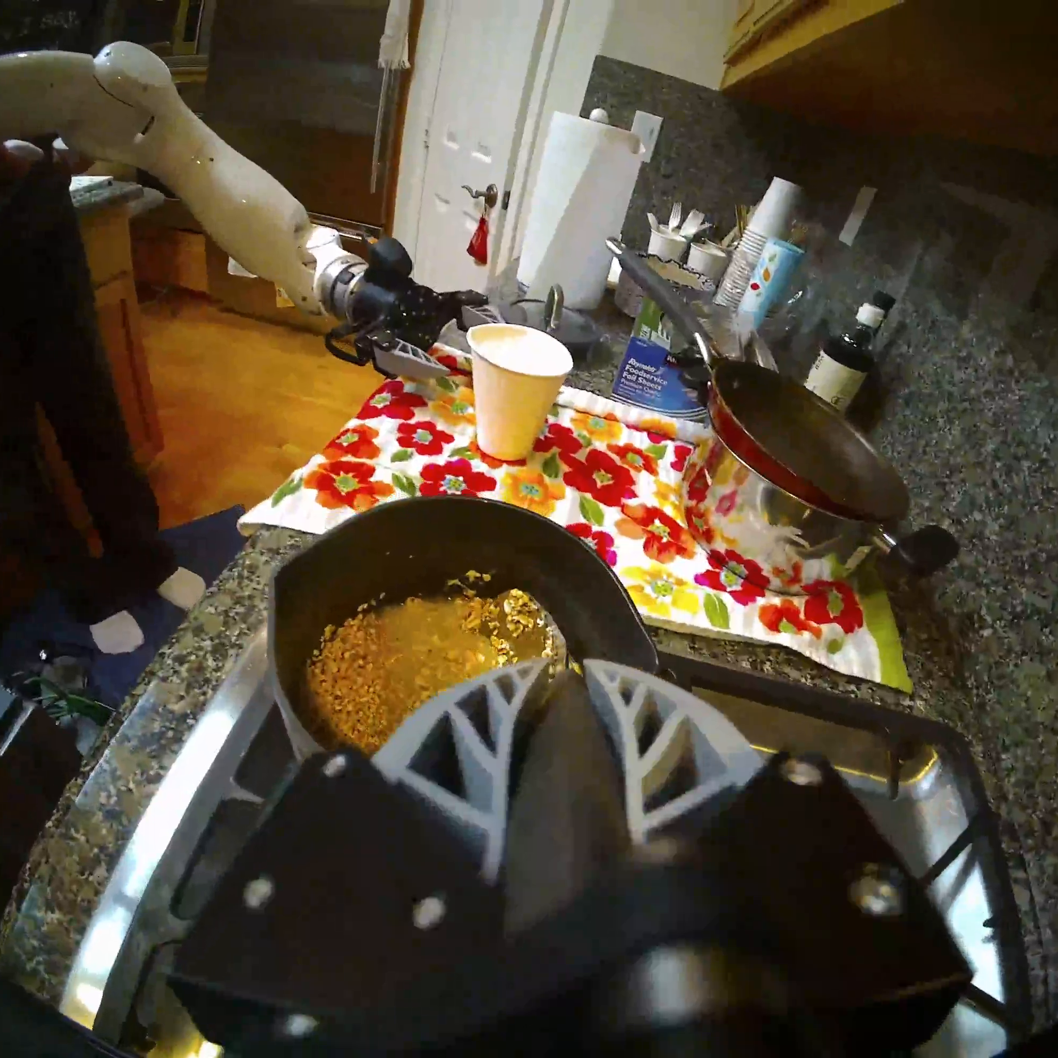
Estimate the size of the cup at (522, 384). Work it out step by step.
Physical size ≈ 12.0 cm
Endpoints: (517, 325), (529, 453)
Size in pixels = √((529 − 517)² + (453 − 325)²) = 129 px
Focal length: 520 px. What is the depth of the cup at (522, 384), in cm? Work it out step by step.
Distance = focal length × physical size ÷ size in pixels = 520 × 12.0 ÷ 129 = 48.4 cm
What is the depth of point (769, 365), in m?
0.751
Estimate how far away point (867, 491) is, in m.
0.449
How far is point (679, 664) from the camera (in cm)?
33.4
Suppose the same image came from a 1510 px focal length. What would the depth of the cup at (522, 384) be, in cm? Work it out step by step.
Distance = focal length × physical size ÷ size in pixels = 1510 × 12.0 ÷ 129 = 140.5 cm
